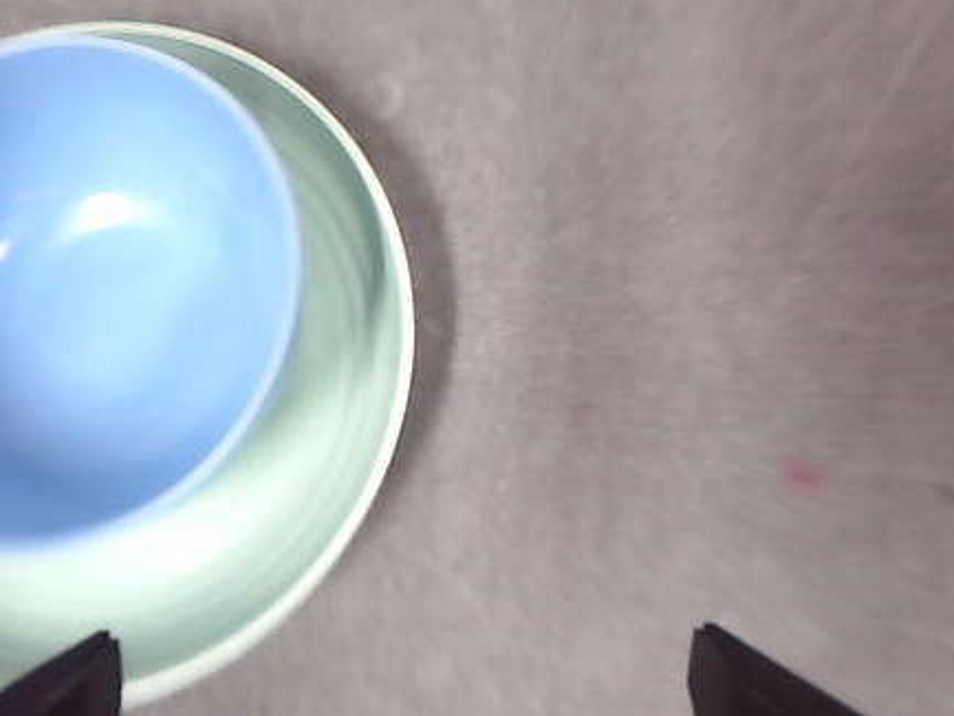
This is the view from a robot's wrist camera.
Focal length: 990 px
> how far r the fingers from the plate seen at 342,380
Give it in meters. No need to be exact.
Approximately 0.17 meters
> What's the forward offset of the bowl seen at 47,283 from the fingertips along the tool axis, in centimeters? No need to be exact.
Approximately 20 centimeters
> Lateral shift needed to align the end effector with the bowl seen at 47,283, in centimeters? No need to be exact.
11 centimeters left
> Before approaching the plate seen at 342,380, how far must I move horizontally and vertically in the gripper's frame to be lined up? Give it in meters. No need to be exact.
0.02 meters left, 0.02 meters down
